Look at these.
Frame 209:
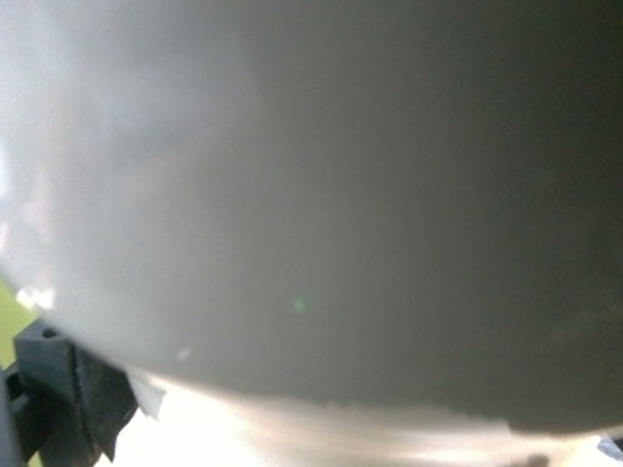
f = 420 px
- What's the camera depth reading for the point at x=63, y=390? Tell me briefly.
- About 8 centimeters.
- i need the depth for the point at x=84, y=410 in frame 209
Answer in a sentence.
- The camera is 8 centimeters from the point at x=84, y=410 in frame 209.
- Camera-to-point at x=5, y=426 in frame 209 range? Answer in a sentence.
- The camera is 6 centimeters from the point at x=5, y=426 in frame 209.
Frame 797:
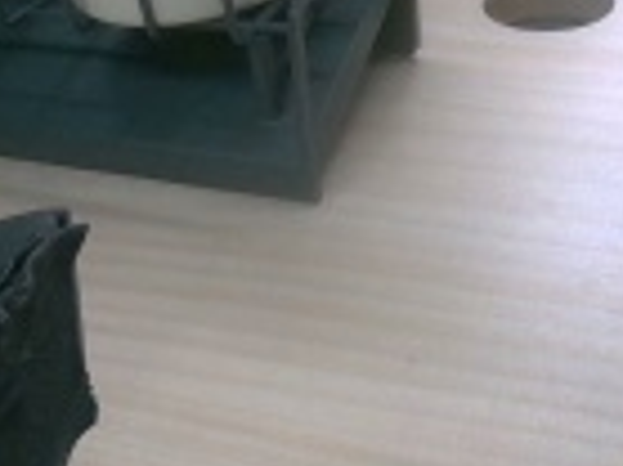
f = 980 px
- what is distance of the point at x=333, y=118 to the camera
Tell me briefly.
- The camera is 29 centimeters from the point at x=333, y=118.
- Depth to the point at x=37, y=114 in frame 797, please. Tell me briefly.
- Roughly 32 centimeters.
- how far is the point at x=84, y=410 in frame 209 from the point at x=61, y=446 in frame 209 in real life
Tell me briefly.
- 1 centimeter
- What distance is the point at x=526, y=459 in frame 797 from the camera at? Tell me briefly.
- 20 centimeters, roughly.
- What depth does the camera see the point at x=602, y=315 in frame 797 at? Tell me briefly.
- It's 23 centimeters away.
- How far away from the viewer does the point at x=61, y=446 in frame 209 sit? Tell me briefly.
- Approximately 8 centimeters.
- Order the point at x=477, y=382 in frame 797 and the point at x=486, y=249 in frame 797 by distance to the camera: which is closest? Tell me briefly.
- The closer one is the point at x=477, y=382 in frame 797.
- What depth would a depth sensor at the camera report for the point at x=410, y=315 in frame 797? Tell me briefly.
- Maybe 24 centimeters.
